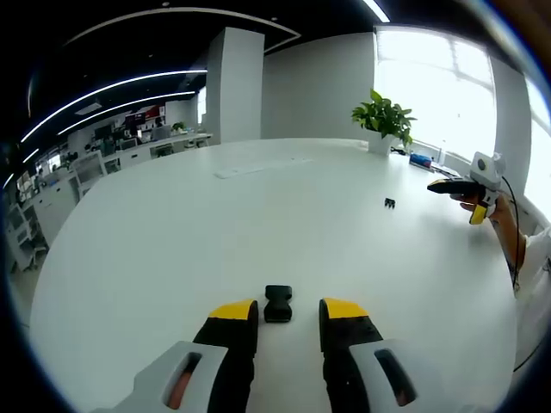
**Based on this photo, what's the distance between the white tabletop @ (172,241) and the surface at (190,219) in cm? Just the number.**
5.0

